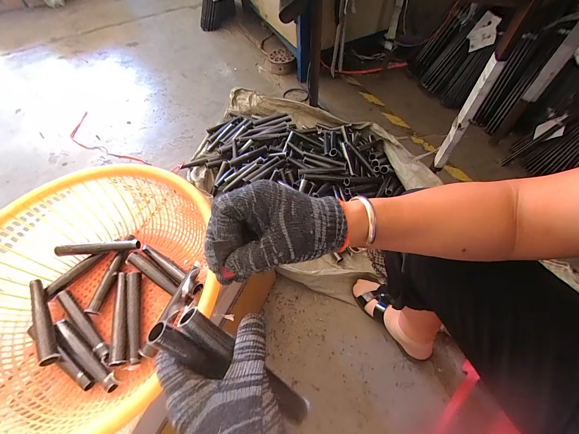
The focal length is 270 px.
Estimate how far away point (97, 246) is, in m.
0.487
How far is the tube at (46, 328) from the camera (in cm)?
42.9
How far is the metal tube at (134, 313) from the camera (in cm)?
45.1
